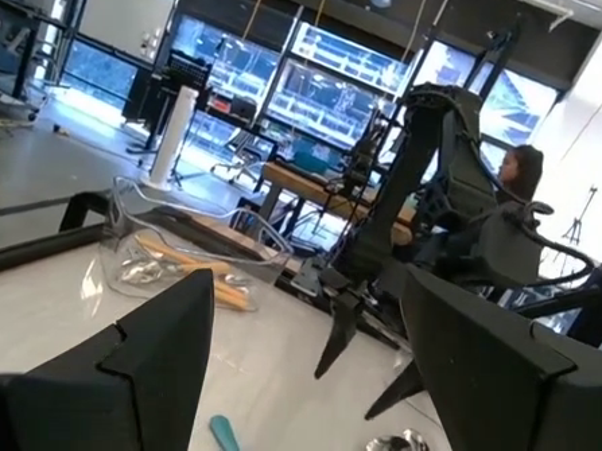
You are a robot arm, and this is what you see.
If you want to line up with the blue spoon, is it a left or a right move? left
Based on the hand-eye camera, up or down to aim at the blue spoon? down
How far forward, along the gripper's axis, is the blue spoon from the tips of the jaws? I need it in cm. Leave out the unit. 22.0
